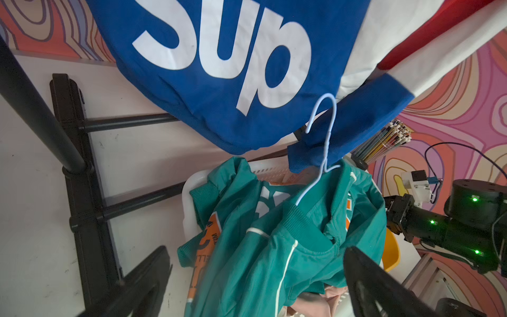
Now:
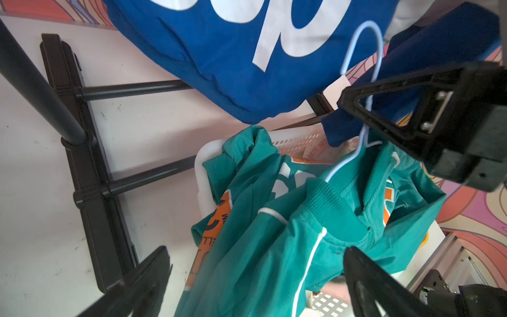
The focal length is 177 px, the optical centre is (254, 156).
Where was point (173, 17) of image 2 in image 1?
[170, 74]
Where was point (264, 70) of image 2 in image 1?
[245, 115]
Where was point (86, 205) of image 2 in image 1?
[80, 229]
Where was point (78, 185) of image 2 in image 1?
[74, 211]
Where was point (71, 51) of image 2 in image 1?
[77, 87]
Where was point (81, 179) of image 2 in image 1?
[78, 205]
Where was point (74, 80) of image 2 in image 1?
[78, 114]
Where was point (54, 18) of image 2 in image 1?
[63, 56]
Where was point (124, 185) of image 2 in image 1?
[117, 210]
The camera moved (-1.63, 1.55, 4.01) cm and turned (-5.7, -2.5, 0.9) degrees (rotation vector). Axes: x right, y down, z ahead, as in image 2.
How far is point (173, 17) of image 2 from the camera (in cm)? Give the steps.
Match in image 1: (170, 74)
Lens distortion: small, but non-square pixels can throw off triangulation
Estimated depth ≈ 18.4 cm
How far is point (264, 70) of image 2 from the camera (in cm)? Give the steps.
Match in image 1: (245, 115)
Lens distortion: small, but non-square pixels can throw off triangulation
Estimated depth ≈ 22.6 cm
